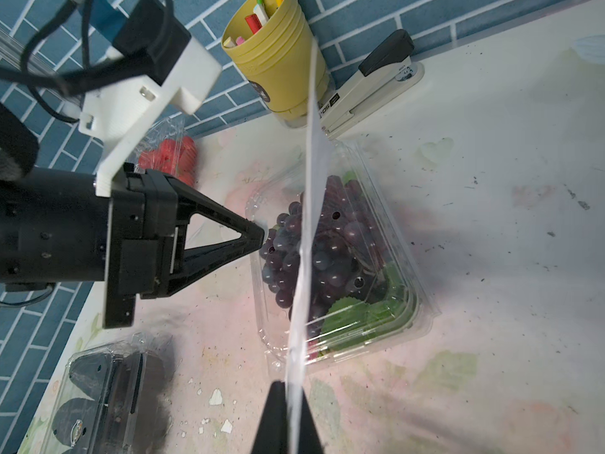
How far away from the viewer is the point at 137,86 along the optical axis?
129 mm

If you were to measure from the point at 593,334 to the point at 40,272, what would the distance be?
1.154ft

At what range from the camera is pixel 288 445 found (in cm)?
6.8

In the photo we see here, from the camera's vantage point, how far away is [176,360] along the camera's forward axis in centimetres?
40.1

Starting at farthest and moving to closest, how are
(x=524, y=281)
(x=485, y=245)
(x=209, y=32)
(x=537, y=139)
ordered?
(x=209, y=32) > (x=537, y=139) > (x=485, y=245) > (x=524, y=281)

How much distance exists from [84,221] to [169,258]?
0.136 ft

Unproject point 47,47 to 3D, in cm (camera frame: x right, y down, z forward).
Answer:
(-54.5, -35.6, 56.1)

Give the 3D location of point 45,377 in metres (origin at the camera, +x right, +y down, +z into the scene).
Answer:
(-0.584, 0.318, 0.586)

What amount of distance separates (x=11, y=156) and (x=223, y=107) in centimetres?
56.9

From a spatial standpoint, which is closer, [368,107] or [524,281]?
[524,281]

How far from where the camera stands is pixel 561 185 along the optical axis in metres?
0.274

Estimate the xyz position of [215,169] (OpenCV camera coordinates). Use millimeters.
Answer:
(-181, -108, 571)

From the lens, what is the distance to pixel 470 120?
1.134ft

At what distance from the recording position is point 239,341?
1.192ft

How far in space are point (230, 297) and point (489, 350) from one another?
302 mm

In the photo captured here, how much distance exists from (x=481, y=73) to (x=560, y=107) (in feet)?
0.312

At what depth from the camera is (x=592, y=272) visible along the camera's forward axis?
9.37 inches

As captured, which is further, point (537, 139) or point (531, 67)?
point (531, 67)

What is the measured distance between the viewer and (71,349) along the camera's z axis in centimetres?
55.8

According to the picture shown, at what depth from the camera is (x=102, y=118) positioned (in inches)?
4.95

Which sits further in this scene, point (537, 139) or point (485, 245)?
point (537, 139)

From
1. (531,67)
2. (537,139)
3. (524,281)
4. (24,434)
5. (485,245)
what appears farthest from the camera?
(24,434)

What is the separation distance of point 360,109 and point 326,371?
328 millimetres
